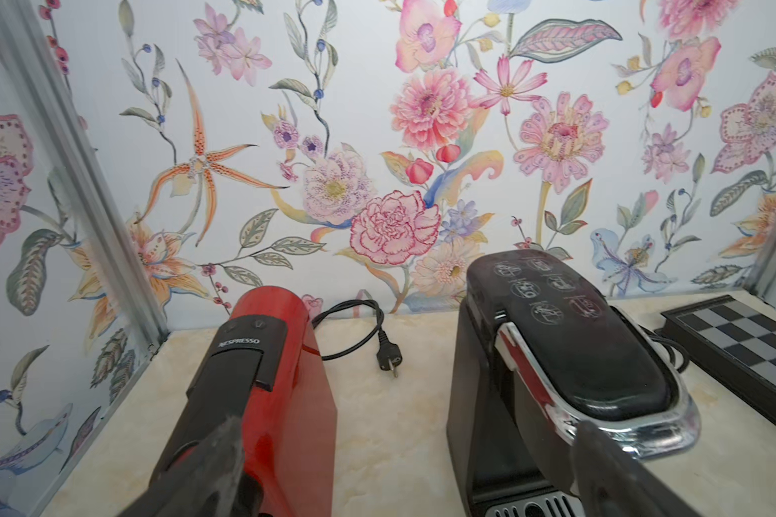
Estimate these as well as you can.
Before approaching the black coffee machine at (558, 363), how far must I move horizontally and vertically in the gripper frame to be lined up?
9.6 cm to the right / 6.9 cm down
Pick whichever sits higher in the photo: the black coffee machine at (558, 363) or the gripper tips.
the black coffee machine at (558, 363)
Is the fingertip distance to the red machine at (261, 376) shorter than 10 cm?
no
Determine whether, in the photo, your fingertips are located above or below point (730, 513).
above
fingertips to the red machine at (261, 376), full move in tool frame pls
11.4 cm to the left / 11.0 cm down / 12.9 cm forward
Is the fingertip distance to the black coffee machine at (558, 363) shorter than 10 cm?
no
